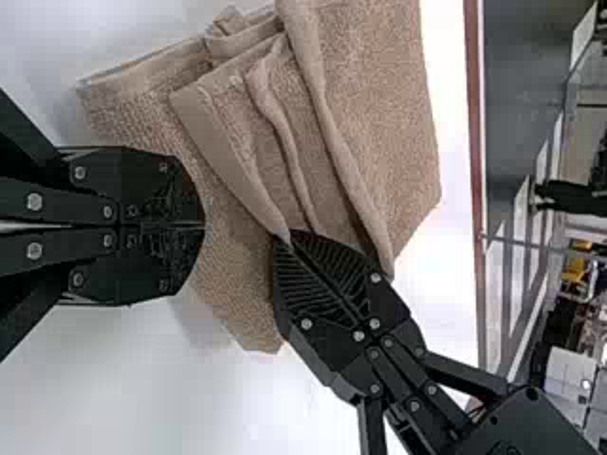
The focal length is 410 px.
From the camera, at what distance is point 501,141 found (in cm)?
341.2

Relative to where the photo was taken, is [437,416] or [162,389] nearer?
[437,416]

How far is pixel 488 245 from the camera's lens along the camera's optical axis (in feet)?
11.868

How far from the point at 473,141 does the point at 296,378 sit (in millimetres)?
2961

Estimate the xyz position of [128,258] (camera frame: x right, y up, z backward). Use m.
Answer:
(-0.061, -0.011, -0.151)

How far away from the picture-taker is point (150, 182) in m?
0.160

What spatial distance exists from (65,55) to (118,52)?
0.021 m

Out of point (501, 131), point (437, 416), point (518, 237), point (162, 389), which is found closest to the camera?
point (437, 416)

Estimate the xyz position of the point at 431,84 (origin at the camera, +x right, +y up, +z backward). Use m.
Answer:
(0.127, 0.143, -0.397)

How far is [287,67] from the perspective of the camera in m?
0.200

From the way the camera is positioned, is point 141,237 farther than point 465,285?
No

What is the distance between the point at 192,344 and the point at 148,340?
0.028 m

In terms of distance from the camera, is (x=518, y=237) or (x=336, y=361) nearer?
(x=336, y=361)

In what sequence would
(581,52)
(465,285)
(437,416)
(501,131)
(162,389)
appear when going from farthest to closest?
(581,52), (501,131), (465,285), (162,389), (437,416)

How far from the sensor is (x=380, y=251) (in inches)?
9.95

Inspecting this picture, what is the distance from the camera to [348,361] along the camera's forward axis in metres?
0.187

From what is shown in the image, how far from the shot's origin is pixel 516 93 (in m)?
3.542

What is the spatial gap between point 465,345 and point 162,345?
0.587m

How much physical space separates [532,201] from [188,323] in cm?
540.9

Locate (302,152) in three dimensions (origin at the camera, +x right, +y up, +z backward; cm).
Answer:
(0.0, 3.9, -21.7)

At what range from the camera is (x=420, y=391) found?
182 mm

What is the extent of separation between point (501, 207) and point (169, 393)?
4.037 metres

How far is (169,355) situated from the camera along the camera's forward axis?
0.739 ft
